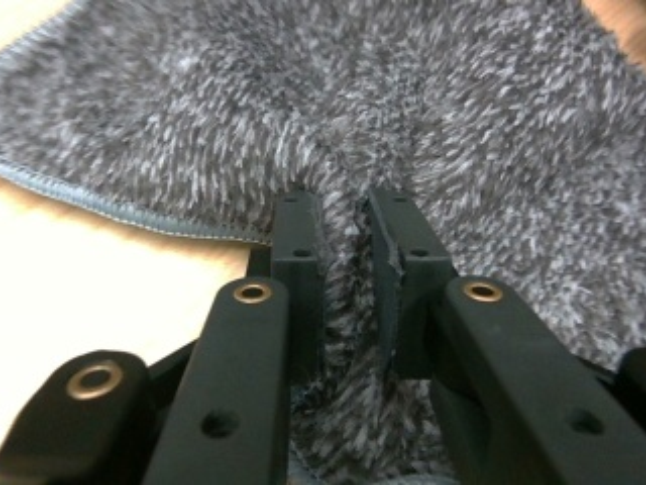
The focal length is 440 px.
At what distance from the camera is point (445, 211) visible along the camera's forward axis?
0.437 ft

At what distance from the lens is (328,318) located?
0.100 meters

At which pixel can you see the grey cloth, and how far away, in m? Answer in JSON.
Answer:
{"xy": [451, 130], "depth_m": 0.149}

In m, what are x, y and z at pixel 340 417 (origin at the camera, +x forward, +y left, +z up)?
(0.095, -0.004, -0.038)

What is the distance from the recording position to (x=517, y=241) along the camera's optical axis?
0.133 m

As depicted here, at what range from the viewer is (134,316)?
0.386 feet

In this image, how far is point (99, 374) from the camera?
0.062 metres

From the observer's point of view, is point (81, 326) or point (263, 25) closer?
point (81, 326)

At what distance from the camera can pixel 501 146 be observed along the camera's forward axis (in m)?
0.144

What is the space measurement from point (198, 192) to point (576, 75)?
14.1cm

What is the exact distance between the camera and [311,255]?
0.277 feet

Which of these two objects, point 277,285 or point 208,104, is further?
point 208,104

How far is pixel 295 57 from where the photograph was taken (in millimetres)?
159

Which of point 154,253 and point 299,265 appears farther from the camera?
point 154,253

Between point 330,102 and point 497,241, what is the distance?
70 millimetres

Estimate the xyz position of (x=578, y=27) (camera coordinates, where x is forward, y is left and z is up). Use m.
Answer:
(0.170, -0.098, 0.083)

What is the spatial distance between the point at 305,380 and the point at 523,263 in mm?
76
